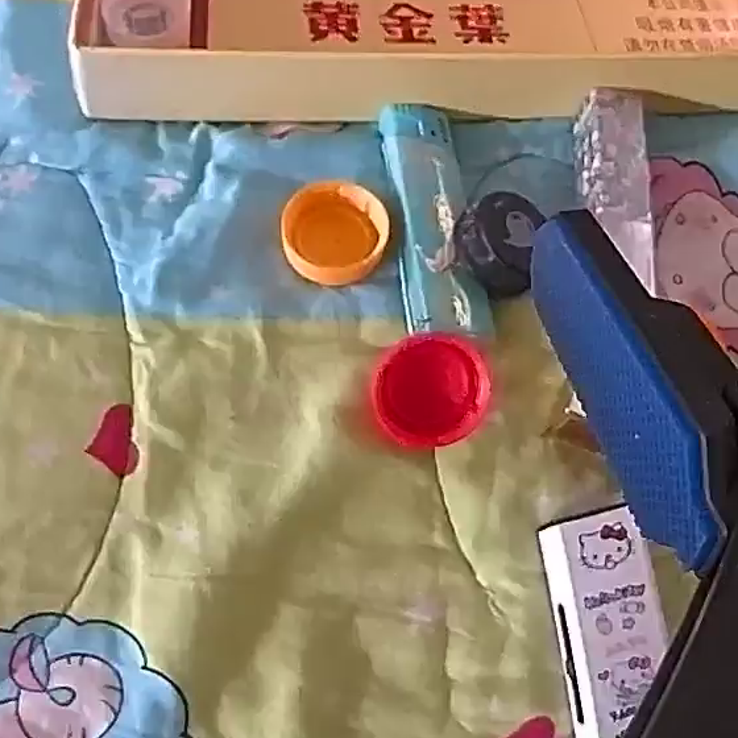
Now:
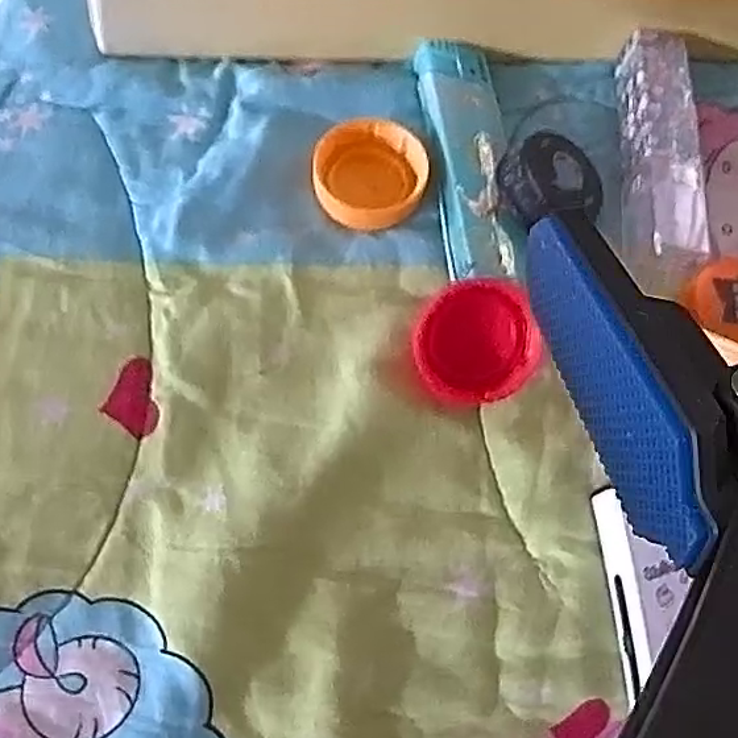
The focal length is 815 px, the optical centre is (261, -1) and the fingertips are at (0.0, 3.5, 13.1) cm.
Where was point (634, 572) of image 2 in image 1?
[575, 602]
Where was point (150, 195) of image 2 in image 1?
[131, 254]
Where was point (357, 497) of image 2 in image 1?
[320, 531]
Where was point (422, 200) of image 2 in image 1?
[383, 258]
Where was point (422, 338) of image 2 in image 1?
[380, 387]
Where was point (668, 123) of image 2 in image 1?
[621, 181]
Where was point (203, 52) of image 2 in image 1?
[180, 115]
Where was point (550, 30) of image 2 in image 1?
[511, 89]
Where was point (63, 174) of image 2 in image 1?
[50, 233]
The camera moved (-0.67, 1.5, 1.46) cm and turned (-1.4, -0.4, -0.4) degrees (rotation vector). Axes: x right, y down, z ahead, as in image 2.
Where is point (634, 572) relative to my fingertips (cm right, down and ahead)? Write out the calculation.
In image 1: (575, 602)
Lens distortion: too large to triangulate
Depth ~ 12.9 cm
Right of the camera ~ 8.0 cm
Down from the camera ~ 12.3 cm
Offset = (right, down, depth) - fingertips = (8.0, 12.3, 12.9) - (0.0, 3.5, 13.1) = (8.0, 8.8, -0.2) cm
If I closed now, would that point be between the fingertips? no
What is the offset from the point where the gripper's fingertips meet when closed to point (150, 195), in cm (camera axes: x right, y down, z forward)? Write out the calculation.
In image 1: (131, 254)
Lens distortion: too large to triangulate
Depth ~ 21.0 cm
Right of the camera ~ -2.9 cm
Down from the camera ~ 5.2 cm
Offset = (right, down, depth) - fingertips = (-2.9, 5.2, 21.0) - (0.0, 3.5, 13.1) = (-2.9, 1.7, 7.9) cm
If I closed now, would that point be between the fingertips? no
